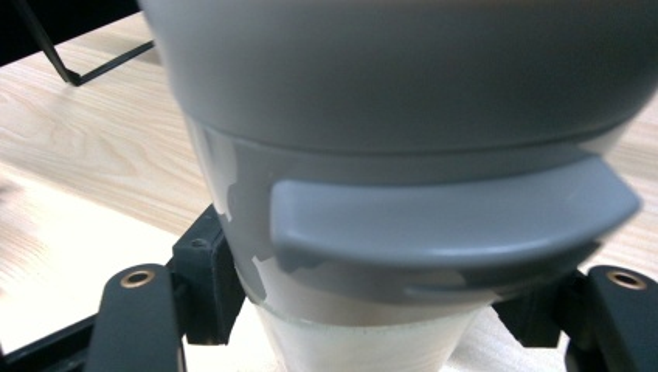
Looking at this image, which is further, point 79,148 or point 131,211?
point 79,148

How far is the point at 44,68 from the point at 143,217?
0.308m

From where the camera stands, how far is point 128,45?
0.431m

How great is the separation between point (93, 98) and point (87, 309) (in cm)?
24.7

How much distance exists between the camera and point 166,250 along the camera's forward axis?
8.18 inches

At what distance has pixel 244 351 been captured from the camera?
166 mm

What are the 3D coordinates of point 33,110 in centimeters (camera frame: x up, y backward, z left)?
(7.3, -32.8, 28.9)

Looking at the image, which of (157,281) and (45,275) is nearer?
(157,281)

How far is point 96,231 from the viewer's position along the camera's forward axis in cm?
22.0

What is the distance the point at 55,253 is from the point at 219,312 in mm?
198

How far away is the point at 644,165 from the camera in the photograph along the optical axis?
0.809 feet

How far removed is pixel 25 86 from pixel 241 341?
0.394 metres

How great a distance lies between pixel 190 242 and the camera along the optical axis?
0.075 metres

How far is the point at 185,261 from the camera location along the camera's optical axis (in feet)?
0.240

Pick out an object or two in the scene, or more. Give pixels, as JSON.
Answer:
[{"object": "cup", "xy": [404, 117]}]

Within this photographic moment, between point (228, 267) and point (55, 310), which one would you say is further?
point (55, 310)

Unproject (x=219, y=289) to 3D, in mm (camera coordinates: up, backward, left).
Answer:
(-23, -74, 24)

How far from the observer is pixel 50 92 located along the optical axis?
0.353m
